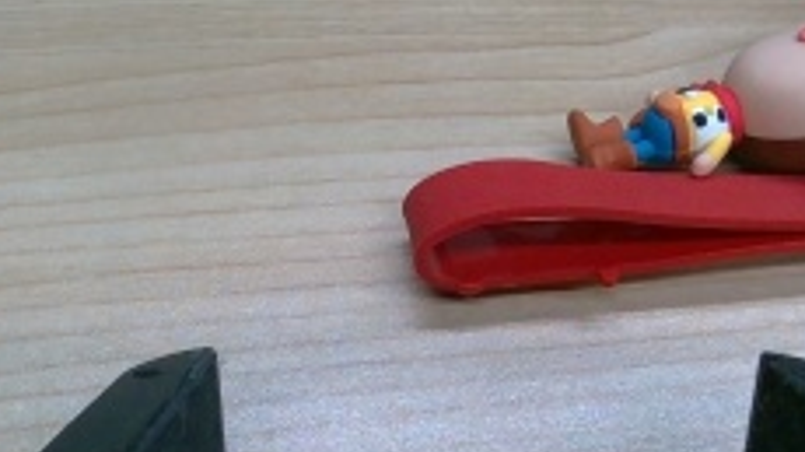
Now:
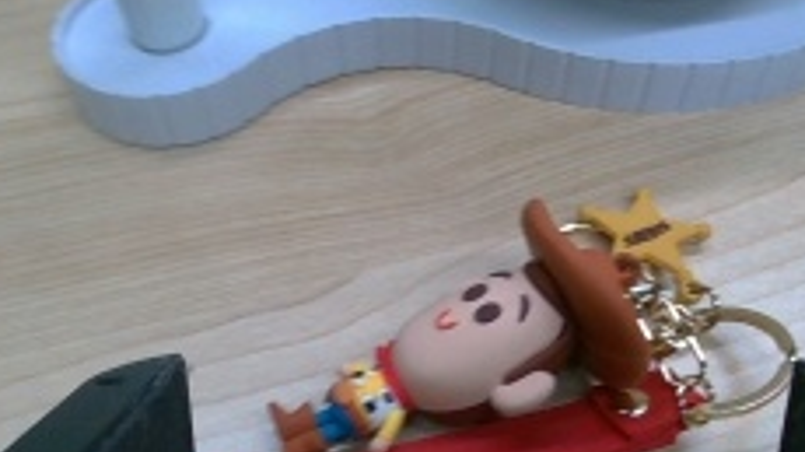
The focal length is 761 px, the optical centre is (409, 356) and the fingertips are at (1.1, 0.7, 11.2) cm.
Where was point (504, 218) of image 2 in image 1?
out of view
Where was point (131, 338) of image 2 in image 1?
[407, 43]
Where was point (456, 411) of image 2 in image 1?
[798, 142]
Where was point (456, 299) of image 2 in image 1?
out of view
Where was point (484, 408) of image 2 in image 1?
out of view
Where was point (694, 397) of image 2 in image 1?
out of view
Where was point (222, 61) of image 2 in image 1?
out of view
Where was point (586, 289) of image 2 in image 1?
out of view
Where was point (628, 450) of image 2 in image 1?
out of view
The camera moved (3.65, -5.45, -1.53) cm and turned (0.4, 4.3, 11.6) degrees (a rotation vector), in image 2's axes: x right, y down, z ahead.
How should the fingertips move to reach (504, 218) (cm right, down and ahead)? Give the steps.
Same point in image 1: out of view, so can't triangulate
Estimated depth ≈ 18.0 cm
Right of the camera = (x - centre x) × depth / focal length = (504 - 409) × 18.0 / 761 = 2.2 cm
Down from the camera = (y - centre y) × depth / focal length = (218 - 356) × 18.0 / 761 = -3.3 cm
From the fingertips = (right, down, depth) - fingertips = (2.2, -3.3, 18.0) - (1.1, 0.7, 11.2) = (1.1, -4.0, 6.8) cm
Is that point where the fingertips would close? no
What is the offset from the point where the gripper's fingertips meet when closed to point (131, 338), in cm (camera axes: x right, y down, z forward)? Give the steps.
Same point in image 1: (407, 43)
Lens distortion: small
With the camera's turn undone = (407, 43) rotated by (-0.4, -4.3, -11.6) degrees = (288, 60)
Parallax in y = 60 - 338 = -278 px
Pixels from centre = 60 - 356 = -296 px
Depth = (focal length × move down - pixels from centre × move ahead) / parallax = (761 × (-5.45) - (-296) × (-1.53)) / (-278) = (-4147.45 - 452.88) / (-278) = -4600.33 / (-278) = 16.5 cm
Right of the camera = (x - centre x) × depth / focal length = (131 - 409) × 16.5 / 761 = -6.0 cm
Down from the camera = (y - centre y) × depth / focal length = (338 - 356) × 16.5 / 761 = -0.4 cm
From the fingertips = (right, down, depth) - fingertips = (-6.0, -0.4, 16.5) - (1.1, 0.7, 11.2) = (-7.1, -1.1, 5.3) cm
Is that point where the fingertips would close? no
